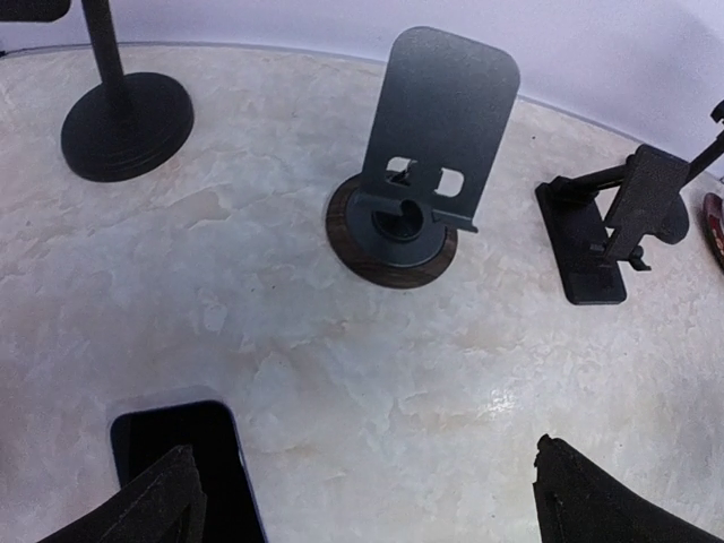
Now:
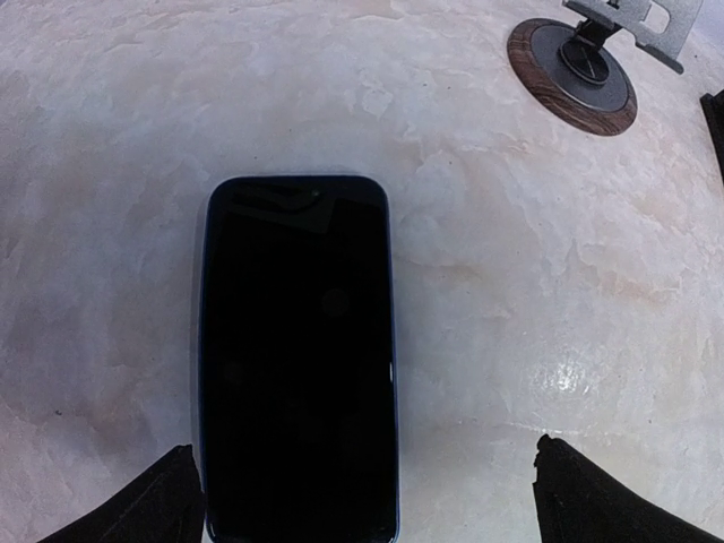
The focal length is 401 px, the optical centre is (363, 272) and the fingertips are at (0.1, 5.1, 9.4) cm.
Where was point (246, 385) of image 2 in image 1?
out of view
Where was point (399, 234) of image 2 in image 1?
[250, 432]
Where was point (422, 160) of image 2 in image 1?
[257, 366]
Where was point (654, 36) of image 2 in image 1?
[449, 201]
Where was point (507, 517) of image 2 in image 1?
out of view
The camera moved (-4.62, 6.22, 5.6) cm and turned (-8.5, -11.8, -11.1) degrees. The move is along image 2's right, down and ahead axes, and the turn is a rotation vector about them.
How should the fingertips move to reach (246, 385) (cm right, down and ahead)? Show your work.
In image 1: out of view, so can't triangulate
Depth by eye ~ 13.3 cm
Right of the camera ~ -4.1 cm
Down from the camera ~ 4.0 cm
Offset = (right, down, depth) - fingertips = (-4.1, 4.0, 13.3) - (0.1, 5.1, 9.4) = (-4.2, -1.1, 3.9) cm
Between the fingers? no
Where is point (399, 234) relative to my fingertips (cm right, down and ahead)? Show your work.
In image 1: (250, 432)
Lens distortion: too large to triangulate
Depth by eye ~ 16.3 cm
Right of the camera = (x - centre x) * depth / focal length = (399 - 363) * 16.3 / 401 = 1.5 cm
Down from the camera = (y - centre y) * depth / focal length = (234 - 272) * 16.3 / 401 = -1.5 cm
Offset = (right, down, depth) - fingertips = (1.5, -1.5, 16.3) - (0.1, 5.1, 9.4) = (1.4, -6.6, 6.9) cm
Between the fingers? no
